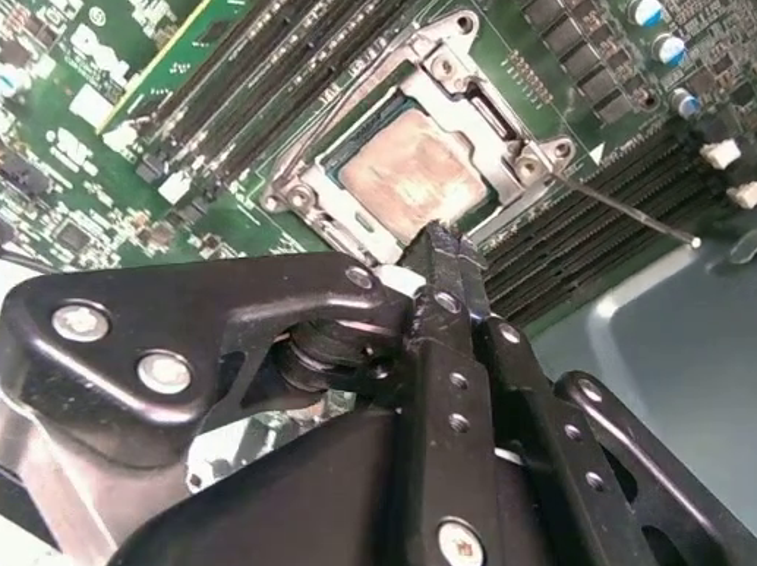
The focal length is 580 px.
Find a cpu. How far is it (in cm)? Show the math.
Pixel: (410, 183)
Endpoints: (375, 134), (459, 217)
Apparent size = √((459 - 375)² + (217 - 134)²) = 118 px
Real size ≈ 4.3 cm
Distance from the camera = focal length × real size / apparent size = 580 × 4.3 / 118 = 21.1 cm
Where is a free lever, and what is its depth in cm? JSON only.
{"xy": [623, 209], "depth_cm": 21.7}
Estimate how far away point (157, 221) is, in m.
0.230
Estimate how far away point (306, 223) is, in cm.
22.2
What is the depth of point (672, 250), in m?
0.230
